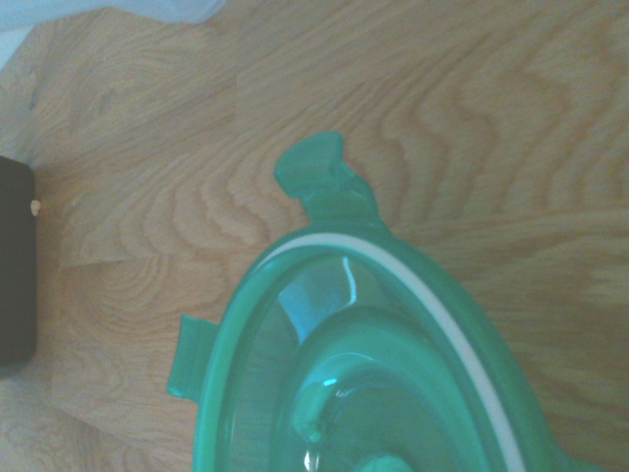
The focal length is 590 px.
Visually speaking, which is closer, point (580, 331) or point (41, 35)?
point (580, 331)

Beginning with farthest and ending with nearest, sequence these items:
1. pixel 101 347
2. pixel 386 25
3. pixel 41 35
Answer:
pixel 41 35, pixel 101 347, pixel 386 25

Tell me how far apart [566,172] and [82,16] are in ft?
1.364

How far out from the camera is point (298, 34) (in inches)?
9.50

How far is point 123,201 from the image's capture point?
0.372 m

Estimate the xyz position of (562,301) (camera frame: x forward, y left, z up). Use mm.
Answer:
(149, -61, -18)

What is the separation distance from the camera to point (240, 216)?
267 millimetres

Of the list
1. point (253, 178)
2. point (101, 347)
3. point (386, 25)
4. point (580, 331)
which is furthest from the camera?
point (101, 347)

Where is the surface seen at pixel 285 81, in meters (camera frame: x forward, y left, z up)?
(0.246, 0.013, 0.062)

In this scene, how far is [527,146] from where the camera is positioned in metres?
0.159

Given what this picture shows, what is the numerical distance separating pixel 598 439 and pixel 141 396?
0.839 ft

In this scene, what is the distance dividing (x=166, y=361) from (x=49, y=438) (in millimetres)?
203

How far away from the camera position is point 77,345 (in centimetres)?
41.8

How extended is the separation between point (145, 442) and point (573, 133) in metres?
0.273

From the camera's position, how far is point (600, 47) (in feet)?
0.477

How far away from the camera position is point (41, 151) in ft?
1.705

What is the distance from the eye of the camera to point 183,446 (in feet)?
0.962

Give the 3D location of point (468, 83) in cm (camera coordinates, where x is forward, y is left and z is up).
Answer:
(17.5, -4.4, 4.3)

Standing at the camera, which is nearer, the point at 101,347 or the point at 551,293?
the point at 551,293

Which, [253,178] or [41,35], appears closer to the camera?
[253,178]

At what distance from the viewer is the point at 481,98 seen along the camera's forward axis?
0.171 meters

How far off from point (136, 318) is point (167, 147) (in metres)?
0.100

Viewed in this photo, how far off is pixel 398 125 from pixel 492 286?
0.063 meters
